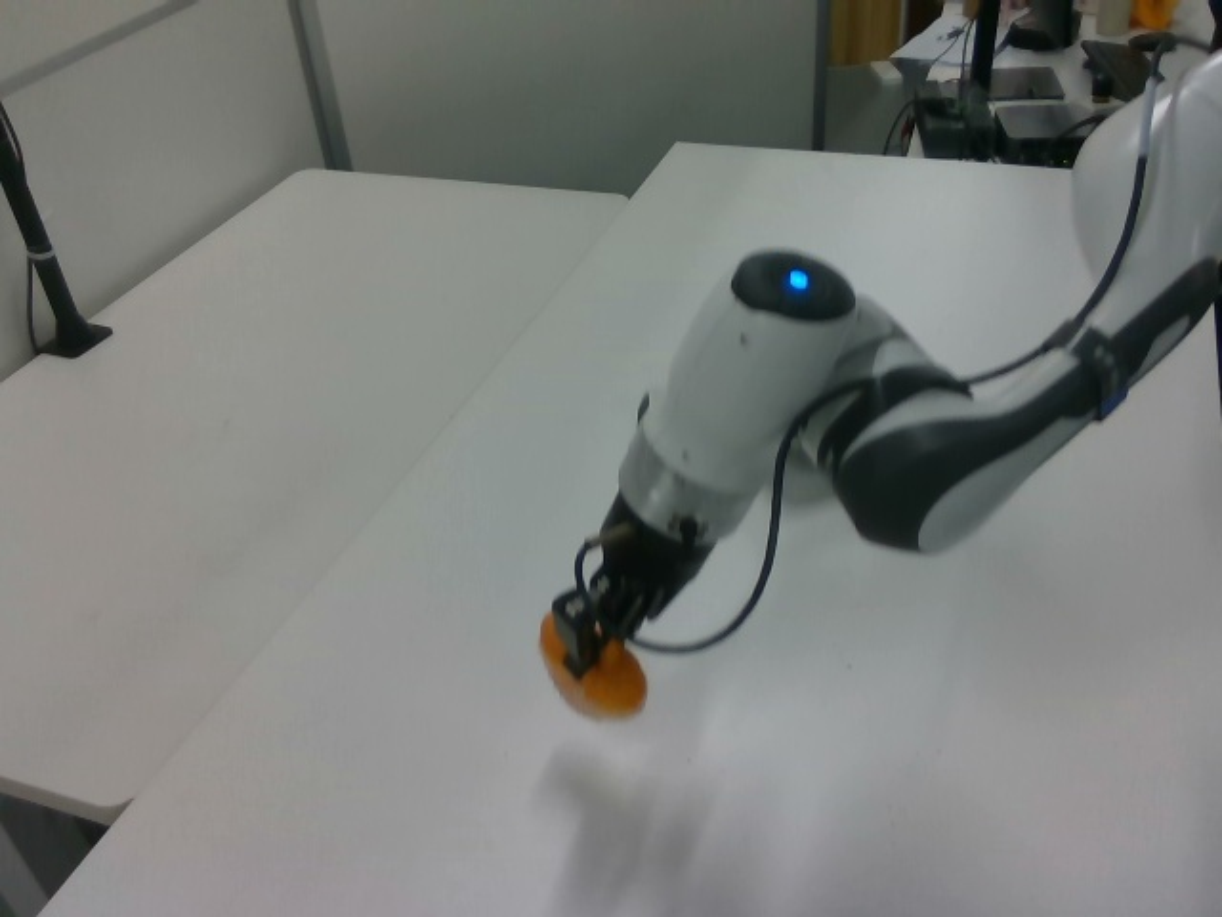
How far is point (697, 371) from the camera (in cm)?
66.7
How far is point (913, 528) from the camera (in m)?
0.66
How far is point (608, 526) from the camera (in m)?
0.76
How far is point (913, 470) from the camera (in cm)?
65.1
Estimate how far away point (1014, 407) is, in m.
0.67
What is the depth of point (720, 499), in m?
0.70
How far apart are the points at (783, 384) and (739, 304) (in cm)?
5.1
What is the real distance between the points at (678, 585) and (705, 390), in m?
0.16
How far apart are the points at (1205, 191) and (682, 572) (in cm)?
38.7
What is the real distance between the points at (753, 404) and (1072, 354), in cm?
18.9
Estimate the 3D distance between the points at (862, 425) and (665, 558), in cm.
15.3
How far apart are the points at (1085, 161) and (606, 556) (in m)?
0.39
